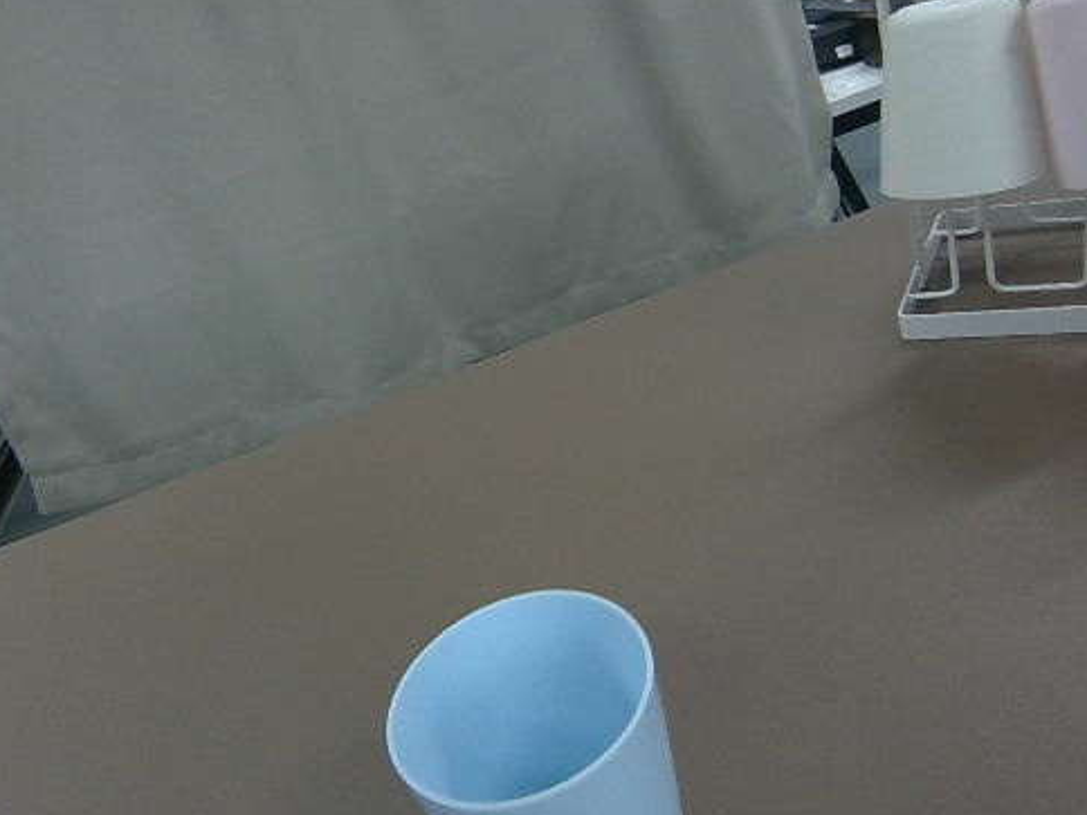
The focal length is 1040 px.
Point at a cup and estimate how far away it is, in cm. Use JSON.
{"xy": [526, 717], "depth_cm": 33.2}
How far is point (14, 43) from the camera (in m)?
1.104
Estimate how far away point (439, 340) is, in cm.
128.9
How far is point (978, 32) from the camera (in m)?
0.461
